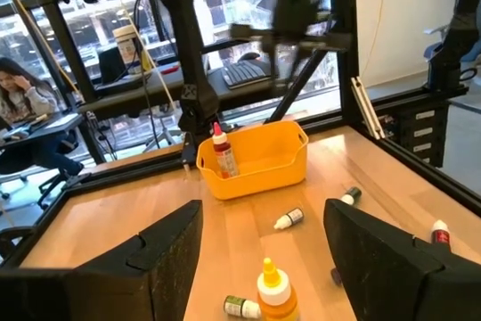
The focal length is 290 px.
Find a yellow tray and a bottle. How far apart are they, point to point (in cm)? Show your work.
Yellow tray: pixel (268, 145), depth ≈ 62.2 cm
Bottle: pixel (276, 292), depth ≈ 23.5 cm
Gap across the image ≈ 15.0 cm
Depth gap = 62.2 - 23.5 = 38.7 cm
Distance = sqrt(gap across the image^2 + depth gap^2) = sqrt(15.0^2 + 38.7^2) = 41.5 cm
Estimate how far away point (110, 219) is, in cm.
57.4
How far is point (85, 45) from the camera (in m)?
2.91
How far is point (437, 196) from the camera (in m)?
0.42
